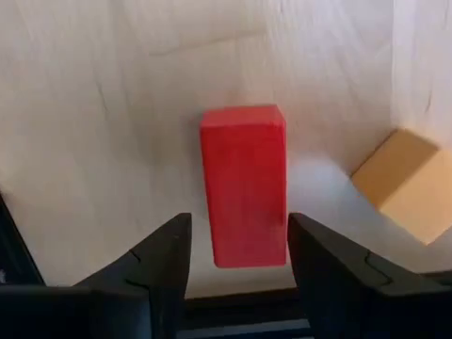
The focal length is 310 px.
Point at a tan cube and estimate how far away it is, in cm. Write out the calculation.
Pixel: (422, 185)
Opposite edges: (392, 220), (449, 151)
Size in the image = √((449 − 392)² + (220 − 151)²) = 89 px
True size ≈ 2.9 cm
Distance from the camera = focal length × true size ÷ size in the image = 310 × 2.9 ÷ 89 = 10.1 cm
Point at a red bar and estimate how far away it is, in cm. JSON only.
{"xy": [244, 185], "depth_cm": 10.8}
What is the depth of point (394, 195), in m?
0.105
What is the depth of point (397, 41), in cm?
11.4
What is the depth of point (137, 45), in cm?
12.1
